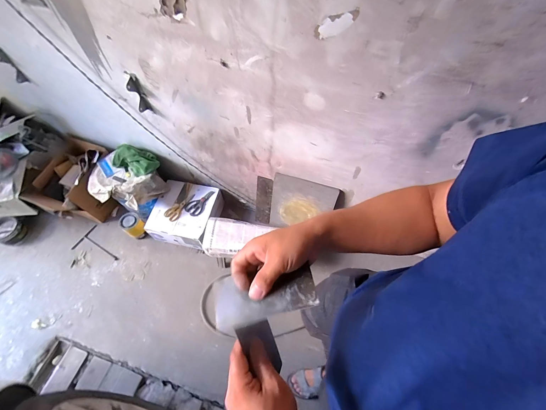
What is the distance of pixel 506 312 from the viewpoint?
17.7 cm

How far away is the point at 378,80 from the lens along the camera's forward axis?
0.676 m

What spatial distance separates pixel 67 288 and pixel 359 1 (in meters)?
1.784

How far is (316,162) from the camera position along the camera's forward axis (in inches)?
40.55

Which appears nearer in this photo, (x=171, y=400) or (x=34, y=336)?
(x=171, y=400)

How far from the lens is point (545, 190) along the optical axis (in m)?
0.195

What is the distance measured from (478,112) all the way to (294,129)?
54.1cm

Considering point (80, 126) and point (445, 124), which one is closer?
point (445, 124)

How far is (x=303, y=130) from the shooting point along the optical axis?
2.954 ft

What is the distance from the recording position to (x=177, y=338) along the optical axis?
1.194 metres

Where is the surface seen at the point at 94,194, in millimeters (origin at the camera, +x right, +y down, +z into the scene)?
(-937, -55, 1288)

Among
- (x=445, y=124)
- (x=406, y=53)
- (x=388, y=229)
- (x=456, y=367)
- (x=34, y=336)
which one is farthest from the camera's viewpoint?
(x=34, y=336)

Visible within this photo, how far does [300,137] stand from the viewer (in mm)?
938

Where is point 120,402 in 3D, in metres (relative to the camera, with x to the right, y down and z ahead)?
(-0.602, 0.780, 0.971)

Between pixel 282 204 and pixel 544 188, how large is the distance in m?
1.101

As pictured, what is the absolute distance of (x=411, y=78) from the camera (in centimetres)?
65.1

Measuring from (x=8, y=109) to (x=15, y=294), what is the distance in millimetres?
1077

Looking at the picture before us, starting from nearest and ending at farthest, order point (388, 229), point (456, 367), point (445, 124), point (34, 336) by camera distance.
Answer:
point (456, 367) < point (388, 229) < point (445, 124) < point (34, 336)

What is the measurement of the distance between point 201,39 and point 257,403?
0.878 metres

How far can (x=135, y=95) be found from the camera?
3.418 feet

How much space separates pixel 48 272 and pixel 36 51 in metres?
1.109

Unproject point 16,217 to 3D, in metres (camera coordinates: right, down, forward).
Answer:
(-1.499, 0.076, 1.432)

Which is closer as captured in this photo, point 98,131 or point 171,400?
point 171,400
